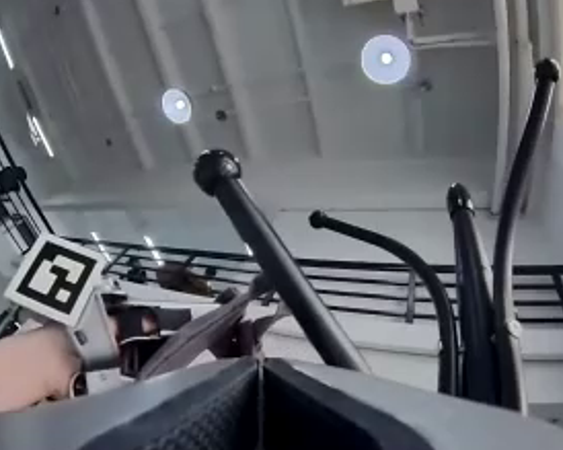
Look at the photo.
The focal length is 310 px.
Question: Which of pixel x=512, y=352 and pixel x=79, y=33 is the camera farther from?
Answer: pixel x=79, y=33

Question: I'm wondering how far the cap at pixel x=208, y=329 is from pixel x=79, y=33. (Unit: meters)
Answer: 7.18 metres

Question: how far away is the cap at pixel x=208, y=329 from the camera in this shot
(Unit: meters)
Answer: 0.25 metres

